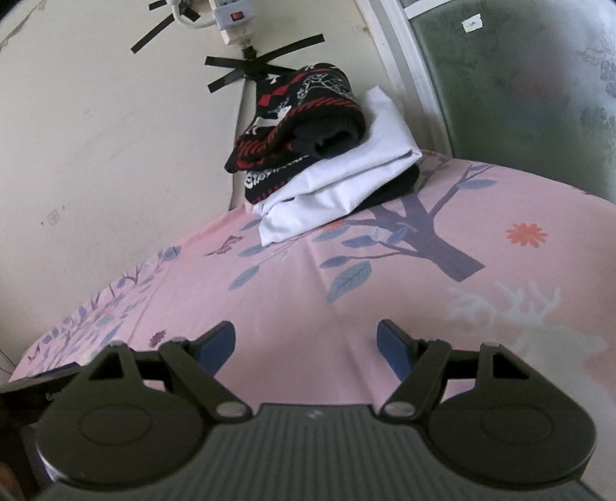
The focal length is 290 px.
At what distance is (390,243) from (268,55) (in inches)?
16.11

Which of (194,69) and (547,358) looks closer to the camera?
(547,358)

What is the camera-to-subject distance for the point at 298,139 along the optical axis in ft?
1.02

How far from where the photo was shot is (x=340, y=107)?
0.27 metres

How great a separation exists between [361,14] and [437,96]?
9.18 inches

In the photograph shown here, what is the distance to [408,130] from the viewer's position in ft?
0.84

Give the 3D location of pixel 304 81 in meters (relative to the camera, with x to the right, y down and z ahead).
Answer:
(-0.017, -0.233, 0.325)

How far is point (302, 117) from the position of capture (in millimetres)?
293

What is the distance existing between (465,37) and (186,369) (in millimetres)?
465

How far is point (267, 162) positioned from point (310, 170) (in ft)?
0.23

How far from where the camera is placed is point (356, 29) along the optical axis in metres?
0.42

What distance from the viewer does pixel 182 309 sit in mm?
283

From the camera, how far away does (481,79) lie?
0.30m

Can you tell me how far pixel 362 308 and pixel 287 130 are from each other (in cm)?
22.9

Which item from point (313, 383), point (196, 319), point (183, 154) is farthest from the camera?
point (183, 154)

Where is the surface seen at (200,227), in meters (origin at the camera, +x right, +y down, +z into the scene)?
(-0.218, -0.058, 0.499)

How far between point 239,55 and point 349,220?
0.36m

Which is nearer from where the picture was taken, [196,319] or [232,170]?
[196,319]

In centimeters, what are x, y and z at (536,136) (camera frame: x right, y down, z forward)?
(29.0, -16.2, 27.2)

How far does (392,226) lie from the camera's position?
0.25 meters

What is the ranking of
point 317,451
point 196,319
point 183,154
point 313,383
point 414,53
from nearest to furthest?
1. point 317,451
2. point 313,383
3. point 196,319
4. point 414,53
5. point 183,154

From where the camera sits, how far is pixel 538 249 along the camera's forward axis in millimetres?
150
